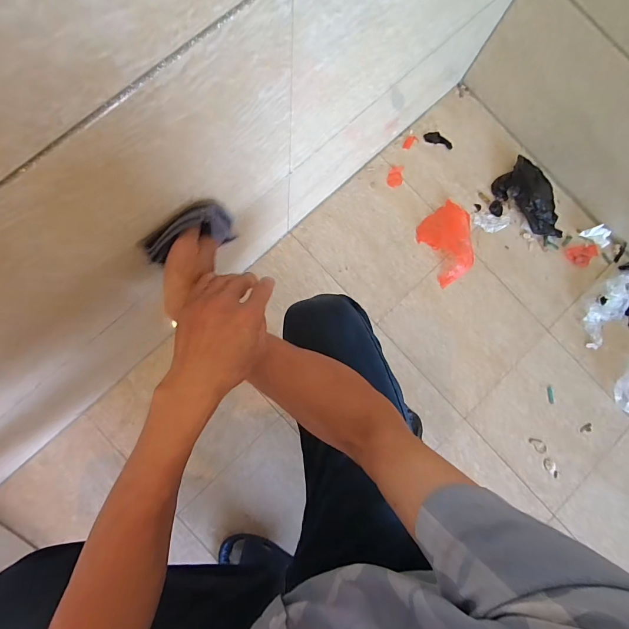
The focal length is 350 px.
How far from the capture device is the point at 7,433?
0.533 m

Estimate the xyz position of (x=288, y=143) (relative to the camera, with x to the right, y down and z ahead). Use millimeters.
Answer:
(-35, -225, 460)

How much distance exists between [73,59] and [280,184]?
37.6 cm

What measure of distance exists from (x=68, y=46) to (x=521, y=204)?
920 millimetres

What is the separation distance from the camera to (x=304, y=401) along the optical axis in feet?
1.235

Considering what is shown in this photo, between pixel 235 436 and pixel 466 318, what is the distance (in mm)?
589

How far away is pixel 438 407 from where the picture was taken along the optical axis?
31.18 inches

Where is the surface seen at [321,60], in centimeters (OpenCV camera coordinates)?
(0.7, -27.1, 37.1)

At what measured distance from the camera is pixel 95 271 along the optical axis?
368 mm

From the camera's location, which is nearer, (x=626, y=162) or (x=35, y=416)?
(x=35, y=416)

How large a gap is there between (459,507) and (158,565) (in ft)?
0.872

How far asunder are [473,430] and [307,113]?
73.3 centimetres

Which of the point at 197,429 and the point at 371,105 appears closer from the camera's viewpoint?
the point at 197,429

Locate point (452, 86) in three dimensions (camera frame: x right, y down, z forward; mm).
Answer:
(345, -569, 869)

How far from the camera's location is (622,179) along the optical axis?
0.771 meters

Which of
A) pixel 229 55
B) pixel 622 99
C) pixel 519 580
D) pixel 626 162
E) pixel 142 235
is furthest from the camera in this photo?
pixel 626 162

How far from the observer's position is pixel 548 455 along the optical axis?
0.803 meters

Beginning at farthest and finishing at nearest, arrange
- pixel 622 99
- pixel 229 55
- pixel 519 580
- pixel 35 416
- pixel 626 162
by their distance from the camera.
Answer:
pixel 626 162
pixel 622 99
pixel 35 416
pixel 229 55
pixel 519 580

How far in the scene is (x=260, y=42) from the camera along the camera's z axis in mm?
286

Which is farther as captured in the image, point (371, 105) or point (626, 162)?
point (626, 162)

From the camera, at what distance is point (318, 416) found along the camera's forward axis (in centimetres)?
37.6

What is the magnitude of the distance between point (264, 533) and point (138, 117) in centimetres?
78.1

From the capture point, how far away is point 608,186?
808 mm
